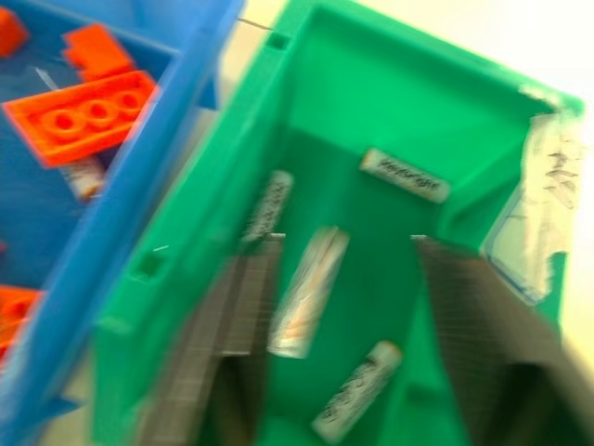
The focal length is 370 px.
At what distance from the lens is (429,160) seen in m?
0.192

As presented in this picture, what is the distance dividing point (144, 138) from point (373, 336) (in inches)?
5.16

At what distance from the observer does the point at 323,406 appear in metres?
0.161

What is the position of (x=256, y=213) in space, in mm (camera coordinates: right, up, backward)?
(-17, 5, -179)

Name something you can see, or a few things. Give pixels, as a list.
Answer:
- green bin (390,103)

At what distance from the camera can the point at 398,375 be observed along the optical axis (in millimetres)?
168

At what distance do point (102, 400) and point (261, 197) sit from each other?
11.1 cm

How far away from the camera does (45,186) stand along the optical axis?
17.0 cm

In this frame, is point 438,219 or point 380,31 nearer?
point 380,31

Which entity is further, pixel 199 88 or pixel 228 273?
pixel 199 88

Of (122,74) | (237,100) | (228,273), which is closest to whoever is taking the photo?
(228,273)

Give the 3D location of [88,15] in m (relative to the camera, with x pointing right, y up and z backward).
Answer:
(-0.107, 0.108, -0.189)

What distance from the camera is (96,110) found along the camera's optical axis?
0.169 m

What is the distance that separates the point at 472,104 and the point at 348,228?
0.081 metres

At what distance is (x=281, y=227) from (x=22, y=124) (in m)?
0.121

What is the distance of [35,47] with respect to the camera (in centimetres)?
19.3

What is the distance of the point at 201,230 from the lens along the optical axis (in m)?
0.105

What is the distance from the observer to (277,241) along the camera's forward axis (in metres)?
0.084
